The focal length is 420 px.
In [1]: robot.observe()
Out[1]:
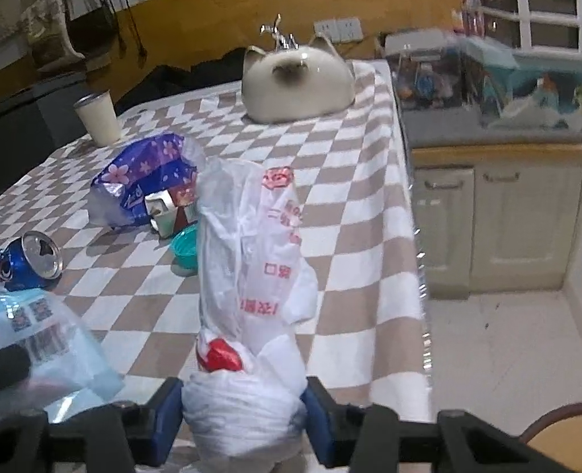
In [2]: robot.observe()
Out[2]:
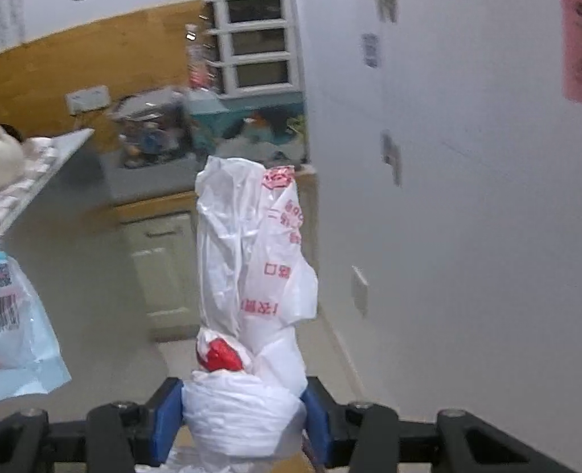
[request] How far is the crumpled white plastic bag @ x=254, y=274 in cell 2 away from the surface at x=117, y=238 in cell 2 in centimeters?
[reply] Around 99.5 centimetres
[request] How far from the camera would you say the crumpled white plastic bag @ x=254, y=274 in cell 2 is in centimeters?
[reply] Around 14.0 centimetres
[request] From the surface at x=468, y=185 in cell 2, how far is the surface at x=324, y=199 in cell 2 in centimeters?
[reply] Around 69.8 centimetres
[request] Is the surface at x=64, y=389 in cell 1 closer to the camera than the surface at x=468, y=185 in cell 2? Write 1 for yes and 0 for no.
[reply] 1
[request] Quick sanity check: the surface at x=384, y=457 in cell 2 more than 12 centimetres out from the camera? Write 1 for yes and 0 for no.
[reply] 0
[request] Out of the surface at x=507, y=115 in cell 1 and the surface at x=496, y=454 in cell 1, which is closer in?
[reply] The surface at x=496, y=454 in cell 1
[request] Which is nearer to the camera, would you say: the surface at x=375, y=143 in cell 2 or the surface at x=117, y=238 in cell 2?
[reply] The surface at x=375, y=143 in cell 2
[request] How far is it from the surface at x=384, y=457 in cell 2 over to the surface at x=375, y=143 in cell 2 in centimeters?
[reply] Around 73.5 centimetres
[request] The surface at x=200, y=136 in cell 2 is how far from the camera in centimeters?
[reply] Around 114.8 centimetres
